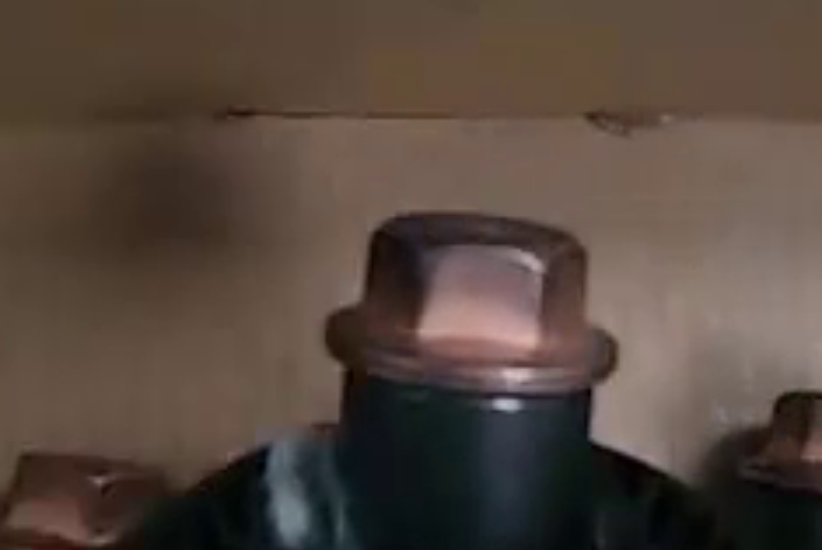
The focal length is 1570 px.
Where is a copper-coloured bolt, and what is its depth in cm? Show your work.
Location: (473, 303)
Edge pixels: (465, 391), (484, 217)
Size in pixels = sqrt((484 - 465)^2 + (391 - 217)^2) = 175 px
Physical size ≈ 1.2 cm
Distance = focal length * physical size / size in pixels = 1570 * 1.2 / 175 = 10.8 cm
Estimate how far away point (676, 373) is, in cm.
16.3
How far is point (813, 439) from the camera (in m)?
0.143
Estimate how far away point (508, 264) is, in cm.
11.2
